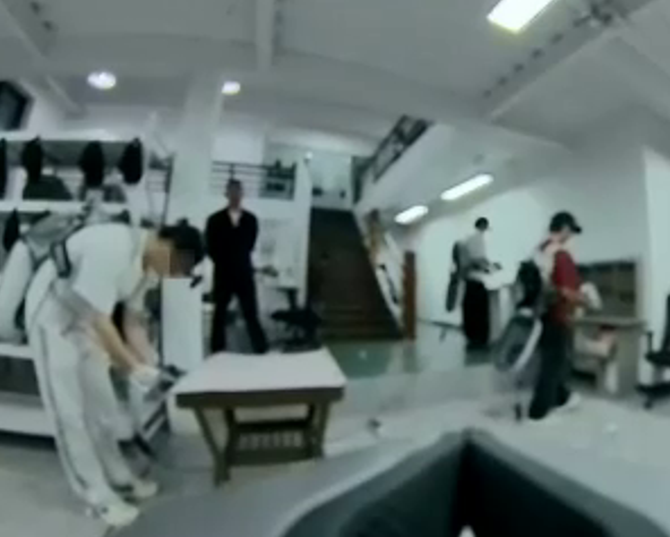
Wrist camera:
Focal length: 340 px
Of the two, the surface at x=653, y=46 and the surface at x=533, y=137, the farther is the surface at x=533, y=137.
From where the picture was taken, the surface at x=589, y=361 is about 2.5 m away.
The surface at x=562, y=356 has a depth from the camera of 2.0 m.
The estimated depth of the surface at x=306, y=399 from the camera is 1.3 m.
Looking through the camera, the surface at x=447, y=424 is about 2.2 m away.
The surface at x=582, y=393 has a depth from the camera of 2.4 m.
